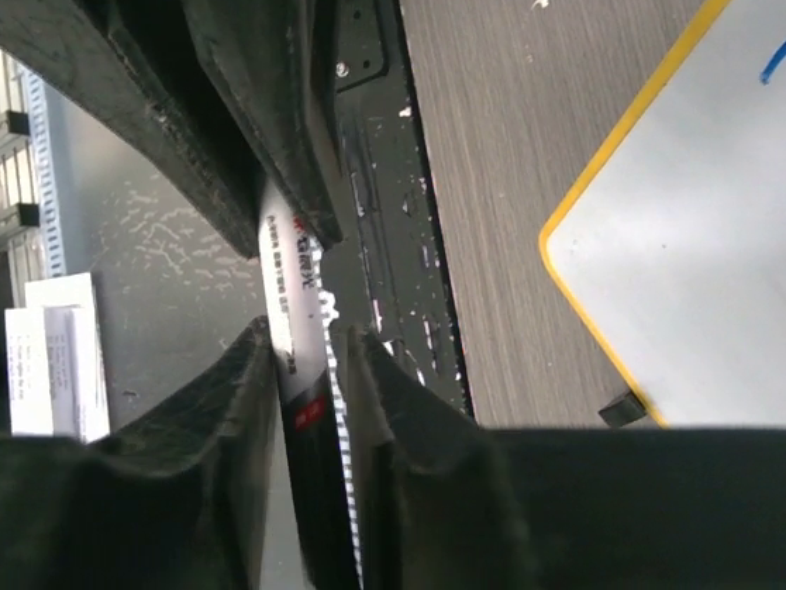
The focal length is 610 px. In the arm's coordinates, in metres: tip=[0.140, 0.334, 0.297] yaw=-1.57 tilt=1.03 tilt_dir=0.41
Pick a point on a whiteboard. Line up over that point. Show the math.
Whiteboard: at (734, 237)
Spot straight below the gripper: (568, 299)
Offset right in the image: about 0.089 m
Offset up in the image: about 0.029 m
Image right, in the arm's axes = (cos(yaw), sin(yaw)) = (cos(-1.57), sin(-1.57)) = (0.001, -1.000)
Image up, in the arm's axes = (-sin(yaw), cos(yaw)) = (1.000, 0.001)
Move = offset right * image right + offset up * image up = 0.089 * (0.001, -1.000) + 0.029 * (1.000, 0.001) = (0.029, -0.089) m
Goal = tip + move = (0.140, 0.334) + (0.029, -0.089) = (0.169, 0.245) m
Distance to move = sqrt(0.029^2 + (-0.089)^2) = 0.094 m
Lined up to begin with (within 0.02 m)? 0.094 >= 0.02, so no
